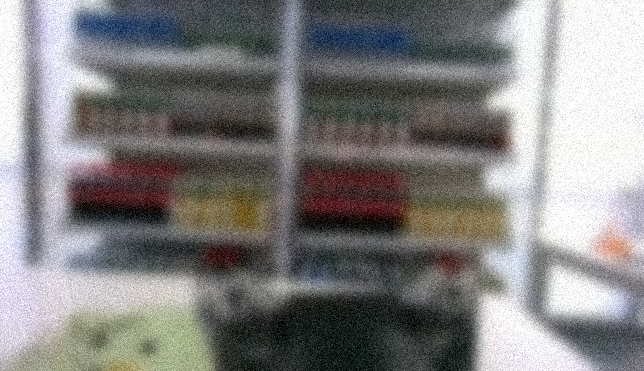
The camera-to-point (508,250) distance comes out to 1.36 m.
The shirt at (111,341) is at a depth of 0.39 m.
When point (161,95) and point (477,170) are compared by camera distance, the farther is point (477,170).
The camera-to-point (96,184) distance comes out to 1.36 m.
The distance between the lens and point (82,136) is 1.36 m.
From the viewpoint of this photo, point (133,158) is 1.66 m away.
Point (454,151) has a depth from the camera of 1.37 m.
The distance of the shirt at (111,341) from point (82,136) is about 1.29 m.
